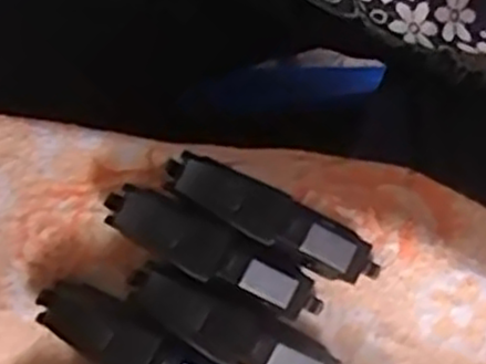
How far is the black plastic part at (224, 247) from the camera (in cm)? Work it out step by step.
Edge pixels: (109, 196), (317, 312)
Physical size ≈ 8.3 cm
Apparent size = √((317 − 109)² + (312 − 196)²) = 238 px
Focal length ≈ 790 px
Depth = focal length × physical size / apparent size = 790 × 8.3 / 238 = 27.6 cm
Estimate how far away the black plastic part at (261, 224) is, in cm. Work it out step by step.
Edge pixels: (170, 162), (377, 275)
Physical size ≈ 8.3 cm
Apparent size = √((377 − 170)² + (275 − 162)²) = 236 px
Depth = focal length × physical size / apparent size = 790 × 8.3 / 236 = 27.8 cm
